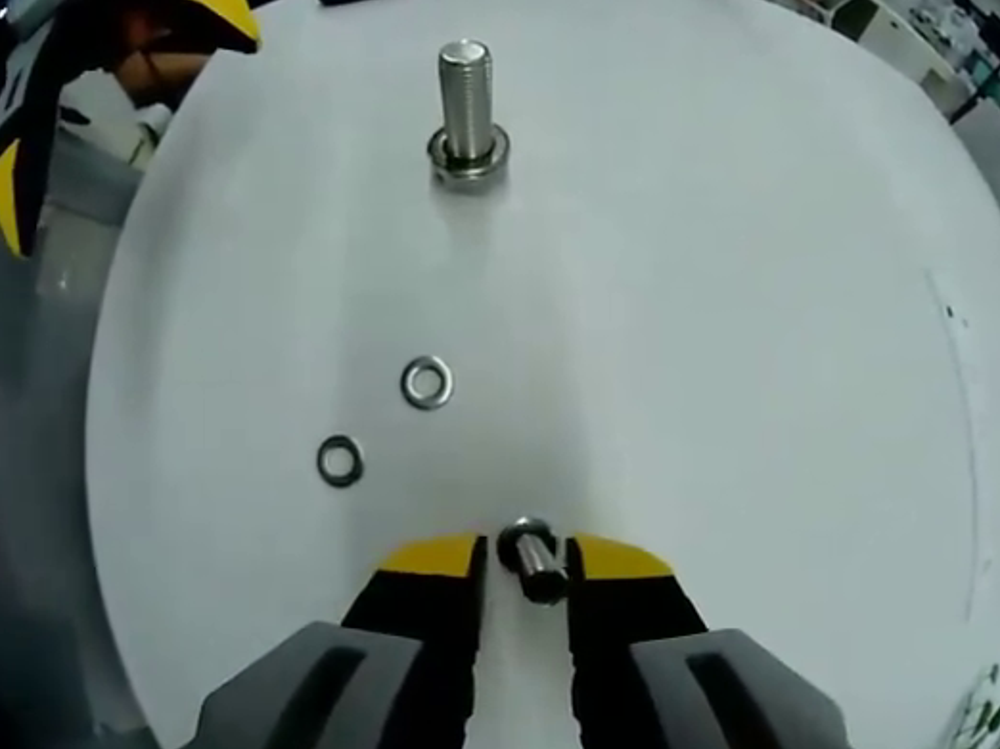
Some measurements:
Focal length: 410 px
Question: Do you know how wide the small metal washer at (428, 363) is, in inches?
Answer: 0.8 inches, roughly.

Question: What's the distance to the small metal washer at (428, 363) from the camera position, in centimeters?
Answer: It's 14.7 centimeters away.

